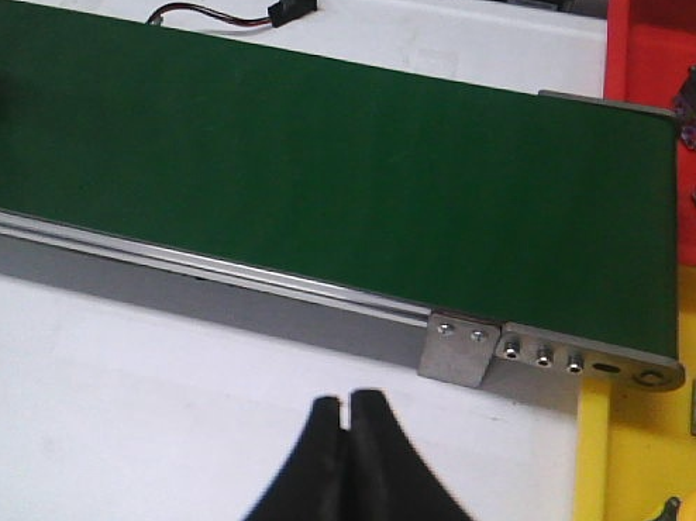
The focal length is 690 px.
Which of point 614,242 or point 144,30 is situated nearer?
point 614,242

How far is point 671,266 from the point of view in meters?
0.332

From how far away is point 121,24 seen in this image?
420 mm

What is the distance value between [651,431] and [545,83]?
0.255 m

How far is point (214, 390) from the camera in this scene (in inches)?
14.58

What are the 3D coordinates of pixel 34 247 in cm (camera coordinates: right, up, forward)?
(-18.9, 0.8, 42.0)

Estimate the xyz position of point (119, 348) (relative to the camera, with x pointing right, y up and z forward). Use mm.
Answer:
(-126, -49, 384)

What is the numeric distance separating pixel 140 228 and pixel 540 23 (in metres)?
0.356

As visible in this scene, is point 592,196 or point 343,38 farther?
point 343,38

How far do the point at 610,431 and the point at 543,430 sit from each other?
0.111 feet

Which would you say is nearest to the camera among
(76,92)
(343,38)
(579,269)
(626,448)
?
(579,269)

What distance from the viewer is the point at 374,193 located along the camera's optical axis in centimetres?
35.4

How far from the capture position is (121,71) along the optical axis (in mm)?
399

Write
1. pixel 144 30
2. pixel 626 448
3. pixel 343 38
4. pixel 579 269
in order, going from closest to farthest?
1. pixel 579 269
2. pixel 626 448
3. pixel 144 30
4. pixel 343 38

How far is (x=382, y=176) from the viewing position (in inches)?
14.15

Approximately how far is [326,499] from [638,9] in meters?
0.534

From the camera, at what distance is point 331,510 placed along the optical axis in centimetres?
8.0

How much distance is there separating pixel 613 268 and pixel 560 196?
47mm

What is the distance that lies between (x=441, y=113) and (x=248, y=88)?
0.359ft

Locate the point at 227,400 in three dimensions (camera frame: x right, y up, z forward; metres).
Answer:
(-0.064, -0.074, 0.367)

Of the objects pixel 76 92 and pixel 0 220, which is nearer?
pixel 0 220

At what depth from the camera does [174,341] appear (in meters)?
0.386

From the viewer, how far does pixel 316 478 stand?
85mm
